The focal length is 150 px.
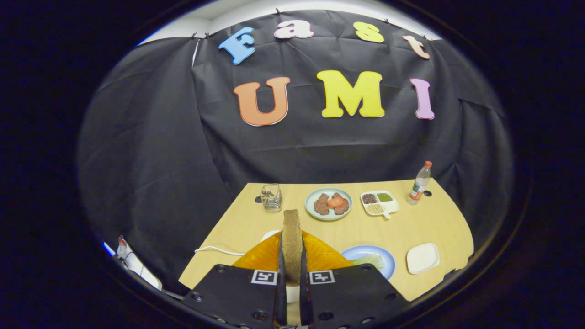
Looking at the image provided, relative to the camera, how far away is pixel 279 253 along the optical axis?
0.093m

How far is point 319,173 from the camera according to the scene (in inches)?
34.74

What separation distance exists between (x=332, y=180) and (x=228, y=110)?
0.798 meters

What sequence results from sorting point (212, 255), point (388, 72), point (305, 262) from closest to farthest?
point (305, 262), point (212, 255), point (388, 72)

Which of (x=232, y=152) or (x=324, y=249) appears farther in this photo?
(x=232, y=152)

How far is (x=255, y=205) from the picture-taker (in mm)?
648

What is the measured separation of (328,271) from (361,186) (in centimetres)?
73.9

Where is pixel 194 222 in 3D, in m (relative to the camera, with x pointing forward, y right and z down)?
(0.693, -0.646, 0.391)

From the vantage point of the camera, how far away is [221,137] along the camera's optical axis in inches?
30.99

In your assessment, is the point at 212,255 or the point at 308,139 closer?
the point at 212,255

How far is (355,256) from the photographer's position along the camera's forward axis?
345 millimetres

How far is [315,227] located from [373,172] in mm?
575

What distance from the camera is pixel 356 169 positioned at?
84.7 centimetres

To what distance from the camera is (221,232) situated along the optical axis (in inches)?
18.62

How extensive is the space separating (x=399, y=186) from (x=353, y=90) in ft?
2.126

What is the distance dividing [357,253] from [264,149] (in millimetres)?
750

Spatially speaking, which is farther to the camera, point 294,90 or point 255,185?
point 255,185

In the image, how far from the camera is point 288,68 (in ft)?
2.060

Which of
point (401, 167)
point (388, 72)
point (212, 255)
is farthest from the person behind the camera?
point (401, 167)

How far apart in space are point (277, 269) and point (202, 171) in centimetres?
90.9

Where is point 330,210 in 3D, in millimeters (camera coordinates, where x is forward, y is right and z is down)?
(578, 139, 204)

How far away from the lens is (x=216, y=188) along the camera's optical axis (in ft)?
2.900

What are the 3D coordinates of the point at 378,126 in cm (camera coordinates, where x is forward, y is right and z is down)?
(72.2, 47.0, -27.2)
